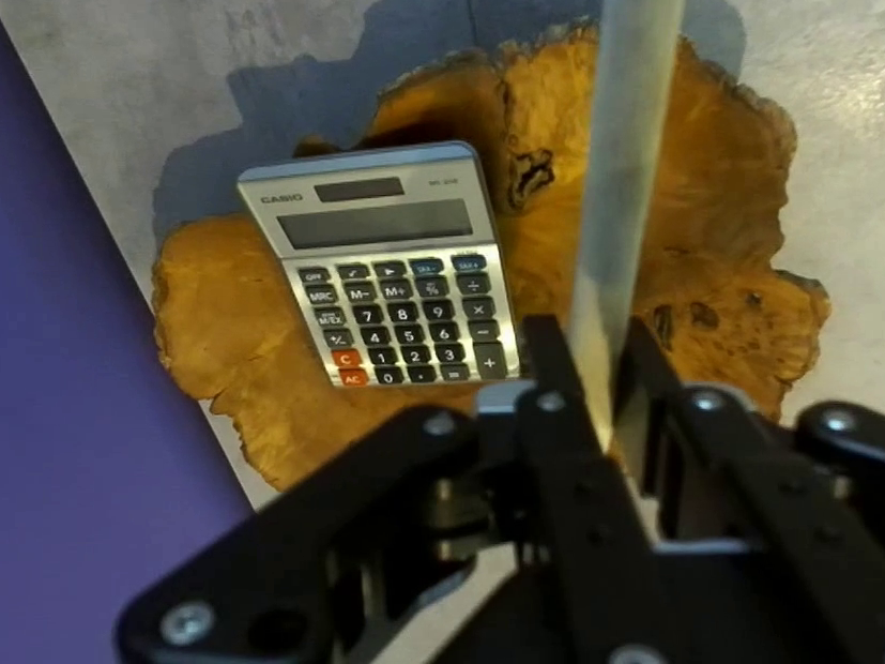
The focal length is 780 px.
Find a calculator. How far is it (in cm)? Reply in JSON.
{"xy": [372, 215], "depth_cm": 31.6}
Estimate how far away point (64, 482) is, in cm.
42.2
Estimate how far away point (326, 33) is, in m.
0.35
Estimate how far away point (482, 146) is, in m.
0.30
